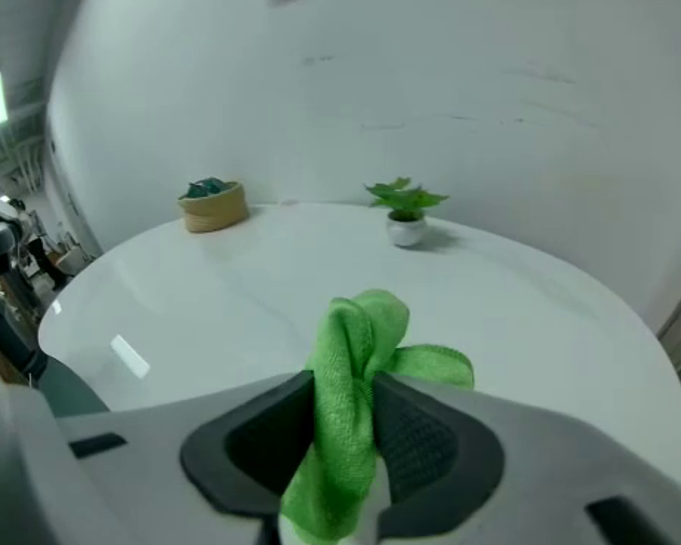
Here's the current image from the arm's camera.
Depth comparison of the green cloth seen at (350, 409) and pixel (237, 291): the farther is pixel (237, 291).
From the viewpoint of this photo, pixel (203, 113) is 492mm away.
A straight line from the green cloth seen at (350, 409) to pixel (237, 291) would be 253mm long.
